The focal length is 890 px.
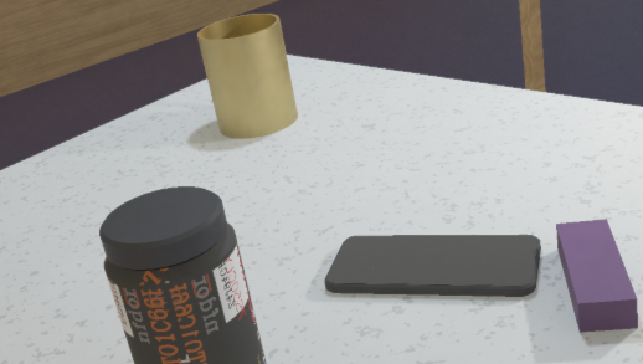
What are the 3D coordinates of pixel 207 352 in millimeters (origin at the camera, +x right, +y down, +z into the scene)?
(-55, 83, 433)

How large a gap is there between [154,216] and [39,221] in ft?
1.38

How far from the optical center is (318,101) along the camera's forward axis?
3.200ft

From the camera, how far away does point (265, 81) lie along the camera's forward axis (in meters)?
0.89

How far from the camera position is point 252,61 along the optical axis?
34.55 inches

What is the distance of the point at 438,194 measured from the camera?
730 mm

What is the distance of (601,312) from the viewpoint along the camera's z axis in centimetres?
53.0

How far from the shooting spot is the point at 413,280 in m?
0.60

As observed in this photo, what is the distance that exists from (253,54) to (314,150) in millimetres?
115

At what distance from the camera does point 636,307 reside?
52.7 cm

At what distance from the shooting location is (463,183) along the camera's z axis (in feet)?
2.43

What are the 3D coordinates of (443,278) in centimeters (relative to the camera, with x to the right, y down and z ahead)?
(8.2, 6.5, 60.0)

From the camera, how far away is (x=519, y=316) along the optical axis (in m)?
0.56

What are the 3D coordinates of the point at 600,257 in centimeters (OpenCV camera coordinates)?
(17.6, 4.8, 56.9)
